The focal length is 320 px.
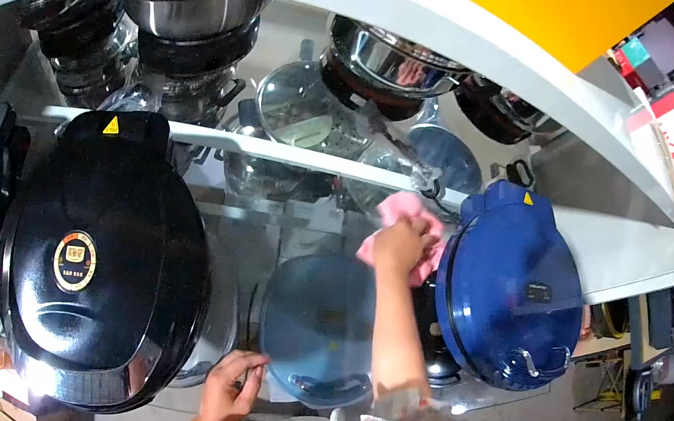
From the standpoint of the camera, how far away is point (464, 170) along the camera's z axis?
998 millimetres

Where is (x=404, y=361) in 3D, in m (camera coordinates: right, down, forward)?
(0.084, 0.196, 0.375)

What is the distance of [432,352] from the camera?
1.124 m

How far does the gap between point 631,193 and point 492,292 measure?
0.422m

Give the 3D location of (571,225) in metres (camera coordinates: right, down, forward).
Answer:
(0.569, 0.024, 0.630)

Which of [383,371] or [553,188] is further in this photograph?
[553,188]

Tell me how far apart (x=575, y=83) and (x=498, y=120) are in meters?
0.560

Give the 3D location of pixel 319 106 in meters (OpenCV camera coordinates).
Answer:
(-0.056, -0.298, 0.888)

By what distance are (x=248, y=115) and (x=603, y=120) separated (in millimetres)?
730

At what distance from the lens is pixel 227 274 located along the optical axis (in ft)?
2.346

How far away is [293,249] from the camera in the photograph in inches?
40.20

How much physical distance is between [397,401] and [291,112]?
0.754 m

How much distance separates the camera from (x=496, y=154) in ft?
3.861

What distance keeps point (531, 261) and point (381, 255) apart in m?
0.284

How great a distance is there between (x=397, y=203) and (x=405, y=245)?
114 mm

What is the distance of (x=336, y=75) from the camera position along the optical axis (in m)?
0.588

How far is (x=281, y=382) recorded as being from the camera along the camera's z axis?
640mm

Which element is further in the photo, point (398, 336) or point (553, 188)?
point (553, 188)

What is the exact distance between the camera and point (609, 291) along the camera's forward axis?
501 millimetres

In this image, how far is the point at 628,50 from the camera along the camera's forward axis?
2.145 meters
